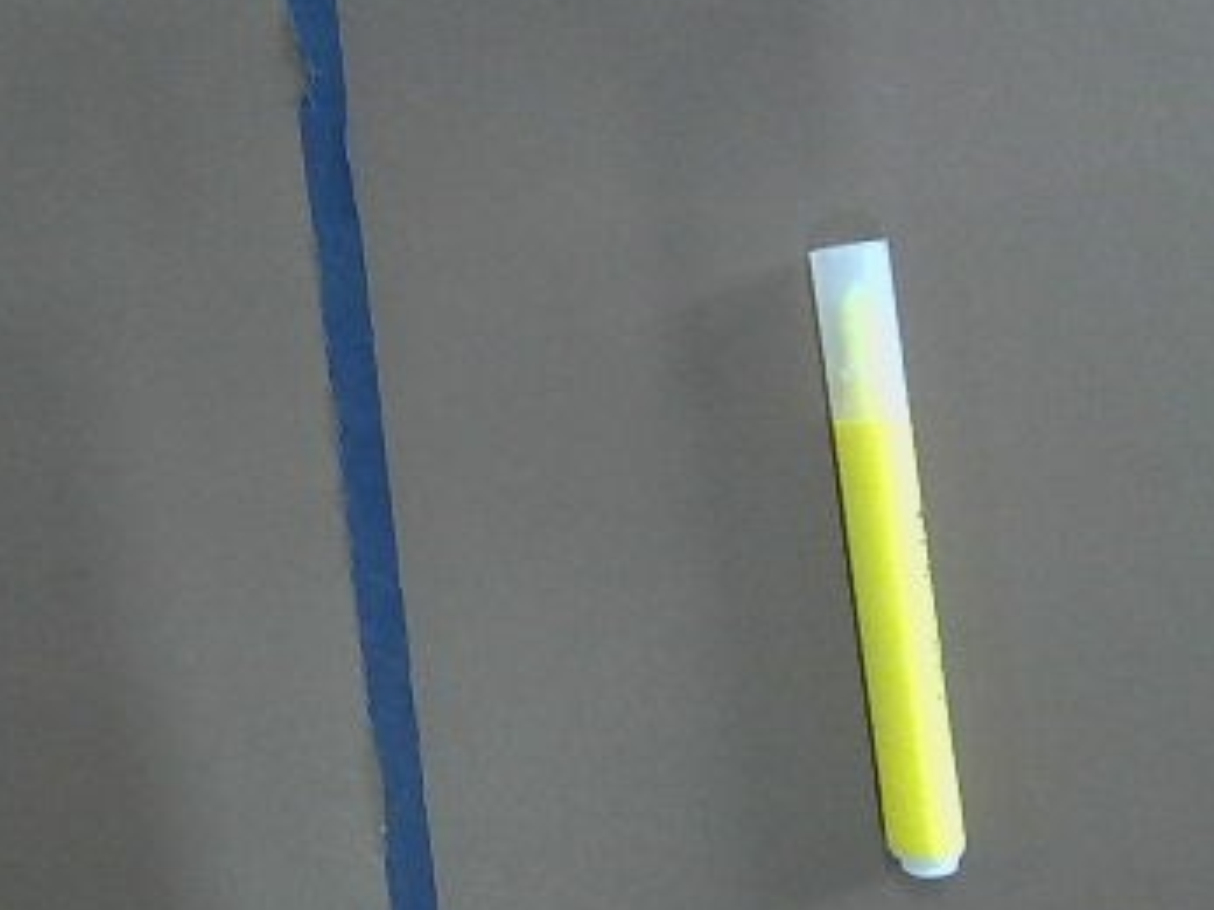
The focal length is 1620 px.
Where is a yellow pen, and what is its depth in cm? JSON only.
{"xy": [890, 561], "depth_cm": 33.5}
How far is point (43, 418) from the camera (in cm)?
33.6
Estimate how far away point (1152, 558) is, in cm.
34.2
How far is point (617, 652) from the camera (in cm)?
34.3
